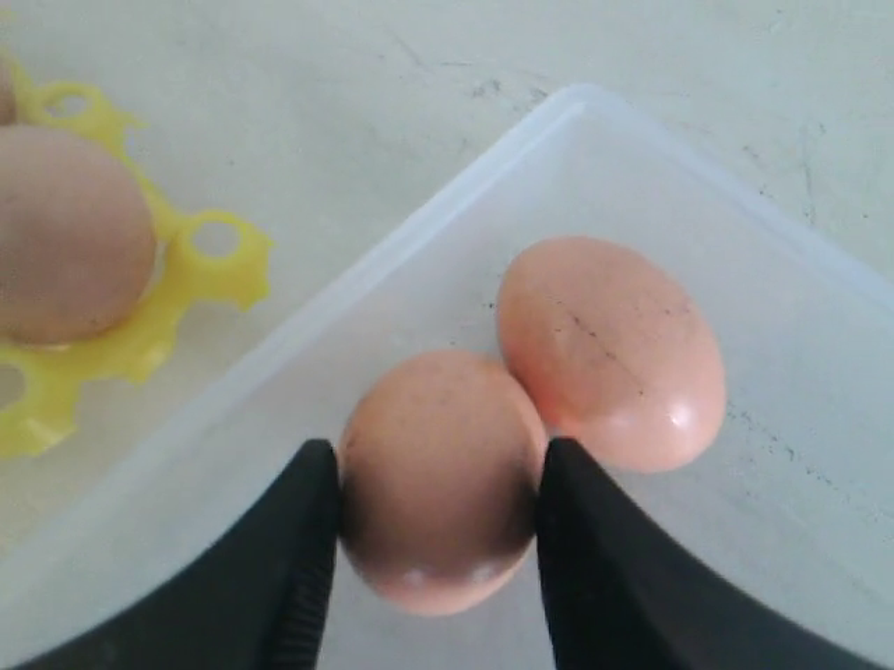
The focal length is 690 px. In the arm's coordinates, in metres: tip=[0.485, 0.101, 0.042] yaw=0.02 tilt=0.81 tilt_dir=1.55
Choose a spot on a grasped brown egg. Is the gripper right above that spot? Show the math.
Grasped brown egg: at (437, 490)
Where the gripper would land: (441, 488)
Offset right in the image ≈ -0.001 m
Offset up in the image ≈ -0.004 m
Image right, in the arm's axes = (cos(yaw), sin(yaw)) = (cos(0.02), sin(0.02)) = (1.000, 0.020)
Image up, in the arm's axes = (-sin(yaw), cos(yaw)) = (-0.020, 1.000)
Move = offset right × image right + offset up × image up = -0.001 × (1.000, 0.020) + (-0.004) × (-0.020, 1.000) = (-0.001, -0.004) m
Goal = tip + move = (0.485, 0.101) + (-0.001, -0.004) = (0.484, 0.097) m
Length of the move = √((-0.001)² + (-0.004)²) = 0.004 m
Lined up (within 0.02 m)? 0.004 < 0.02, so yes
